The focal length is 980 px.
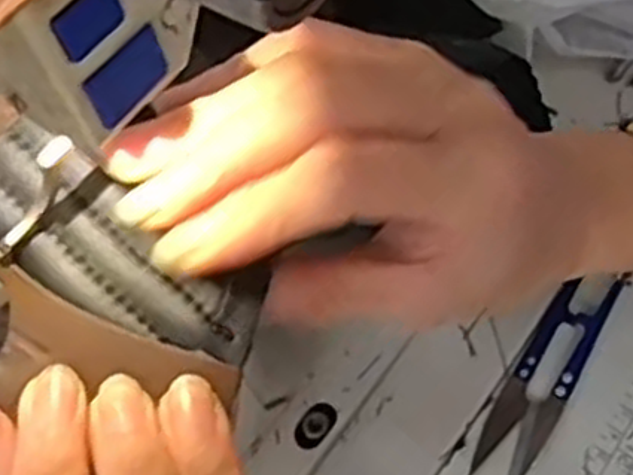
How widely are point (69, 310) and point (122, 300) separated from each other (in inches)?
0.44

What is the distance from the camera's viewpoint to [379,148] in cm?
21.7

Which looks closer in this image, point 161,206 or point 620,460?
point 161,206

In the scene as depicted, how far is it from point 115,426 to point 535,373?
22.0 centimetres

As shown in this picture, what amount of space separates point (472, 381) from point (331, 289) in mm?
171

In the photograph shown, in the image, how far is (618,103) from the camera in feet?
1.442

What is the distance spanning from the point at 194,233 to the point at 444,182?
0.185 feet

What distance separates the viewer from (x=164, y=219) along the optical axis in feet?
0.746

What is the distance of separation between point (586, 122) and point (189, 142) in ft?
0.846

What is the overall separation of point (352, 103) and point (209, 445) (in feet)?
0.254

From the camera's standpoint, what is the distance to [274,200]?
217 millimetres

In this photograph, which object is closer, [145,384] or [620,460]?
[145,384]

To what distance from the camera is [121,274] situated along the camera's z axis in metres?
0.234

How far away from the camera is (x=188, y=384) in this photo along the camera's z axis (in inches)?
8.74

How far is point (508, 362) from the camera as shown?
39.8cm

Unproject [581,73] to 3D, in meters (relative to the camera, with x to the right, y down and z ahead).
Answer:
(0.121, -0.075, 0.438)

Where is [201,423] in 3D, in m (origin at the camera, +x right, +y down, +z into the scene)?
(-0.023, 0.038, 0.216)

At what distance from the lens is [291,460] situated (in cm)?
38.5

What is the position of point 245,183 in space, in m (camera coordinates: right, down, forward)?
(-0.015, -0.012, 0.220)

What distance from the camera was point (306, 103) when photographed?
0.705ft
